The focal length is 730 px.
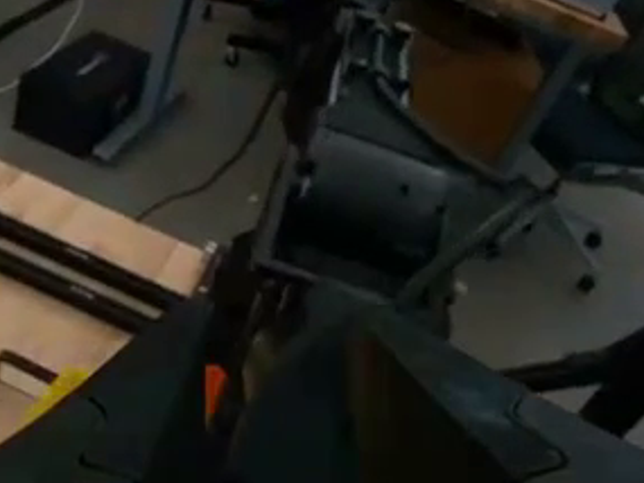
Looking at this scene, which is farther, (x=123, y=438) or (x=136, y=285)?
(x=136, y=285)

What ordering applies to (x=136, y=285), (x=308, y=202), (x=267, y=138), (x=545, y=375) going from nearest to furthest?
(x=308, y=202) → (x=545, y=375) → (x=136, y=285) → (x=267, y=138)

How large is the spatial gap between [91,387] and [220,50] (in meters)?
3.578

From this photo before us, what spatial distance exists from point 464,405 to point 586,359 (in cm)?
70.3

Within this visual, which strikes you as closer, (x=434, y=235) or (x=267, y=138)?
(x=434, y=235)

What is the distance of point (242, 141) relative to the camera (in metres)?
2.918

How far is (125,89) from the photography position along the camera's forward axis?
2.579 m

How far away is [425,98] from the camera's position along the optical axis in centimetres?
248.8

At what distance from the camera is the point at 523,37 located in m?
2.555

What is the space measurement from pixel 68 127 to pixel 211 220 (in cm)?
58.1

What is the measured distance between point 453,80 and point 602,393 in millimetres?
1823

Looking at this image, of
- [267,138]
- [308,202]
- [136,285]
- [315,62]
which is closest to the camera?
[308,202]

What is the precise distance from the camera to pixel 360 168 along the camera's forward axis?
30.2 centimetres

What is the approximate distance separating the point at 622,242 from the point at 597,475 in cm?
361.7

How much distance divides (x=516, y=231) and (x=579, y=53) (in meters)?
0.977

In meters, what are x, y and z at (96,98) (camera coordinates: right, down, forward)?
(-0.766, -0.486, 2.382)

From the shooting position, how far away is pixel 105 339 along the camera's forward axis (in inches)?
31.07

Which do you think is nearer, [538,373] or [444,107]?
[538,373]

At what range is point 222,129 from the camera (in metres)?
2.946

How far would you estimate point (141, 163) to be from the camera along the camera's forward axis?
2.560 m

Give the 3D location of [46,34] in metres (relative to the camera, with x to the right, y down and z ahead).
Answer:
(-1.213, -0.911, 3.053)

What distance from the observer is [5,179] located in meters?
0.929

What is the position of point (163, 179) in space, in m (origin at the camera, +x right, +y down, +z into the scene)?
(-0.562, -0.219, 2.530)
